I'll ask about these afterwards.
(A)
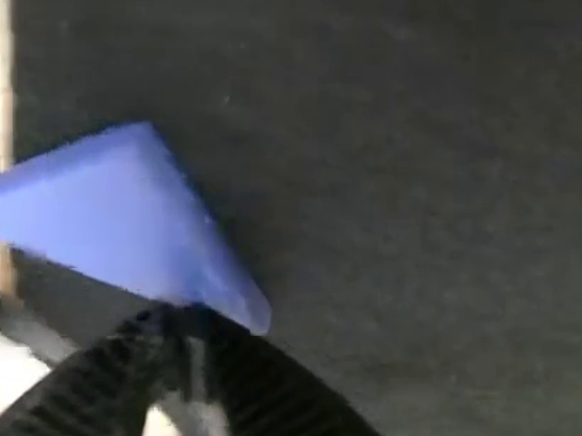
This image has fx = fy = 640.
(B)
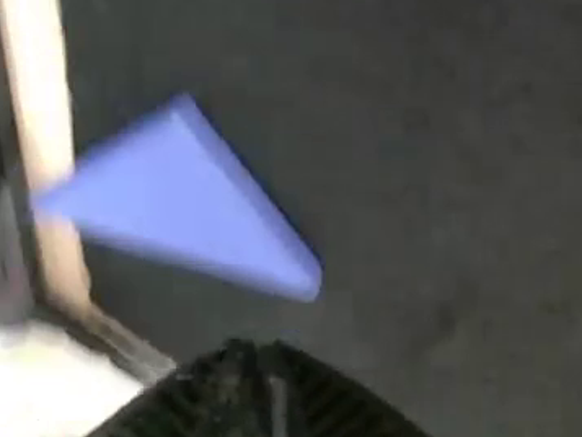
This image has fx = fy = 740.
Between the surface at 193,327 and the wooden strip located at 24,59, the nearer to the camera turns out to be the wooden strip located at 24,59.
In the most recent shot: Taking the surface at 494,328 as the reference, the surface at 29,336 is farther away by 4 cm.
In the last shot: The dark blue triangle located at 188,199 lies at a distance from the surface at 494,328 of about 7 cm.
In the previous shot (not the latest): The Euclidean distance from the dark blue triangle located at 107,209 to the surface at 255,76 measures 4 cm.
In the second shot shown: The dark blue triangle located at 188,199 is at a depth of 16 cm.
